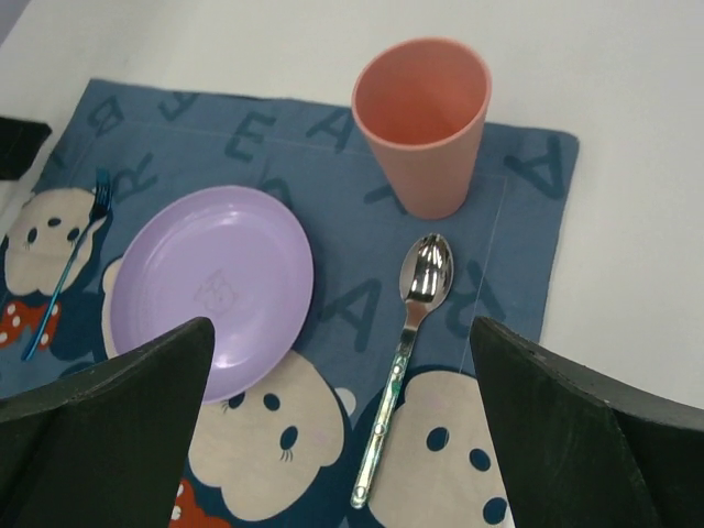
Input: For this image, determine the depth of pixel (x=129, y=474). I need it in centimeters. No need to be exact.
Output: Approximately 9 centimeters
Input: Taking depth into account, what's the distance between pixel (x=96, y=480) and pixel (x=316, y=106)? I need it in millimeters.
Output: Approximately 424 millimeters
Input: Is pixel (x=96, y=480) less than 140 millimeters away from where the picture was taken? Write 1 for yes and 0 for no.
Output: 1
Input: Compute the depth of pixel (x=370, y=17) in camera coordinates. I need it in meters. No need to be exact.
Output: Approximately 0.48 meters
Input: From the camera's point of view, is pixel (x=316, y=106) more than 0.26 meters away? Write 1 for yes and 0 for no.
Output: 1
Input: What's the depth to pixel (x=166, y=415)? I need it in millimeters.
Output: Approximately 111 millimeters
